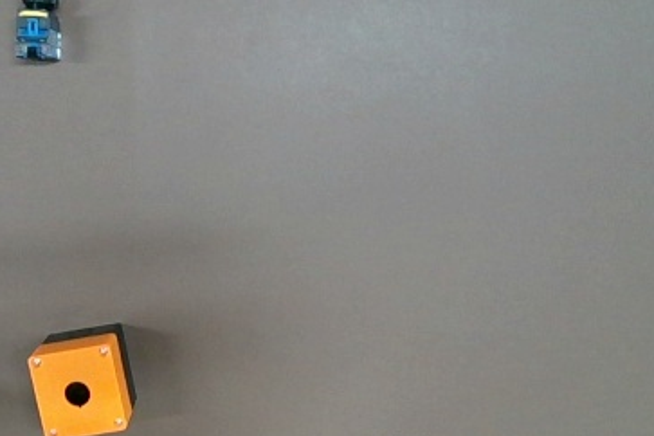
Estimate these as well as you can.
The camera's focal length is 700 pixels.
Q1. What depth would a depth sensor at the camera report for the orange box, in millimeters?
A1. 589

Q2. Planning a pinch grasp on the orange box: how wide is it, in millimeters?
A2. 82

